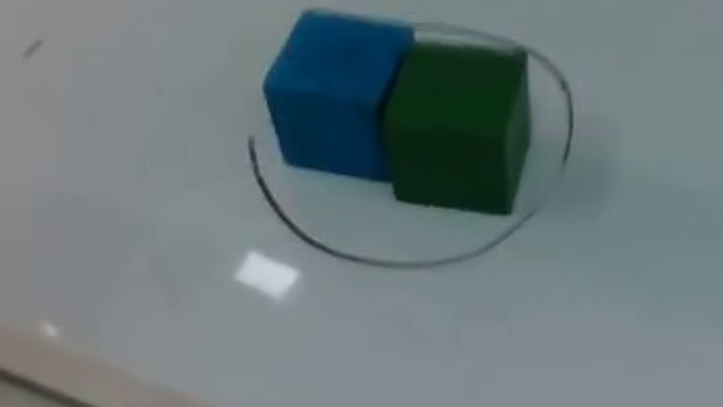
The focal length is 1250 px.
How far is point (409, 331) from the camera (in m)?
0.473
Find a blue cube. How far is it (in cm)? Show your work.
Location: (327, 85)
Opposite edges: (318, 170), (346, 14)
Size in pixels = √((346 - 318)² + (170 - 14)²) = 158 px
True size ≈ 6.6 cm
Distance from the camera = focal length × true size / size in pixels = 1250 × 6.6 / 158 = 52.2 cm
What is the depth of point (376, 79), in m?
0.494
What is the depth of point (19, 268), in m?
0.507
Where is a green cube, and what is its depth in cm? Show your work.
Location: (457, 126)
Opposite edges: (447, 206), (465, 46)
Size in pixels = √((465 - 447)² + (206 - 46)²) = 161 px
True size ≈ 6.4 cm
Distance from the camera = focal length × true size / size in pixels = 1250 × 6.4 / 161 = 49.7 cm
